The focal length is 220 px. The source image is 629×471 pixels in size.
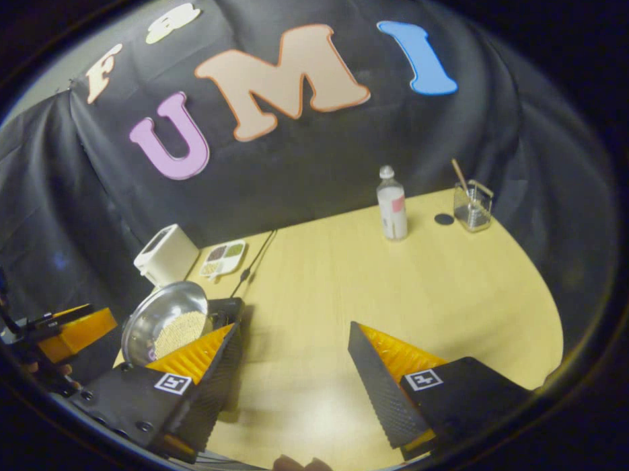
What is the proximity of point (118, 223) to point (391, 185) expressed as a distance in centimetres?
104.8

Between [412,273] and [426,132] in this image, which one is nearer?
[412,273]

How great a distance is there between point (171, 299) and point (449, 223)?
0.718 m

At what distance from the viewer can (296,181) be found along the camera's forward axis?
0.608 m

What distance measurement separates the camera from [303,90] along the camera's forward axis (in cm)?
41.1

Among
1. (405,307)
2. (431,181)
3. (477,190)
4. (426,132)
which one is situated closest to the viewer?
(405,307)

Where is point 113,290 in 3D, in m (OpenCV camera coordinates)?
(-0.780, 0.246, 0.542)

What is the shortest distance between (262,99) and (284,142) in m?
0.150

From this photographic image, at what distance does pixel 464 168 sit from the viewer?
528 mm

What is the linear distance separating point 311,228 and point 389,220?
276 millimetres

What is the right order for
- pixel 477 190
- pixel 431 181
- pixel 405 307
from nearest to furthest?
pixel 405 307
pixel 477 190
pixel 431 181

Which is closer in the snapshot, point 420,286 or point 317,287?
point 420,286

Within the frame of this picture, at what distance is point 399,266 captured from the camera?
1.470 ft

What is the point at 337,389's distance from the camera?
26.8 centimetres

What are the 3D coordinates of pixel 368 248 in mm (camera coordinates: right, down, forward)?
(135, 38, 529)

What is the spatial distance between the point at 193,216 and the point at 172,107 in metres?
0.434

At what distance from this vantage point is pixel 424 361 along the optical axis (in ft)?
0.272

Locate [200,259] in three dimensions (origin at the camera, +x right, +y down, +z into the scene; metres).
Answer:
(-0.432, 0.104, 0.735)

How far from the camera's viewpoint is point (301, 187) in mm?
625

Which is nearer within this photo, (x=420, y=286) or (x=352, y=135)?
(x=420, y=286)

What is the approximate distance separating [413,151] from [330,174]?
0.835ft

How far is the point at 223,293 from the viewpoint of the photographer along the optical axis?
1.814 feet

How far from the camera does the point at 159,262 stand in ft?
1.841
